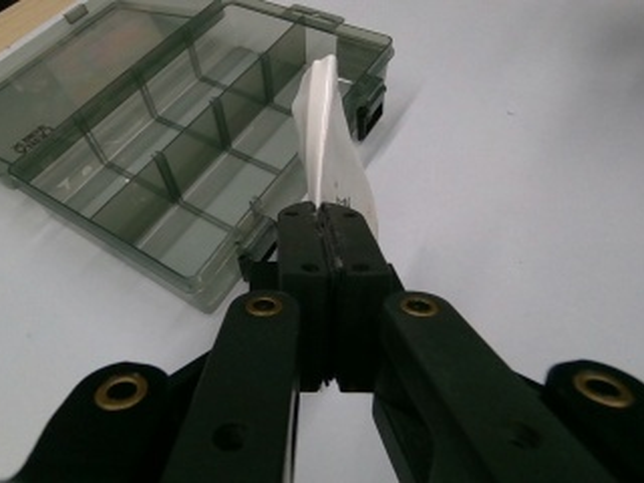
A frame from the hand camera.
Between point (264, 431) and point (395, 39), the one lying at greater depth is point (395, 39).
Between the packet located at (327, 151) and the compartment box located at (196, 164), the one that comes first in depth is the packet.
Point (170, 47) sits 28 centimeters from the camera.
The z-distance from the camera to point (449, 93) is 30 centimeters.
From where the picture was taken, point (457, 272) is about 23 centimeters away.
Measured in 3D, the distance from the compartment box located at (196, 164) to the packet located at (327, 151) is 15 centimeters.
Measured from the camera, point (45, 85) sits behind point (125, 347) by 10 centimeters.
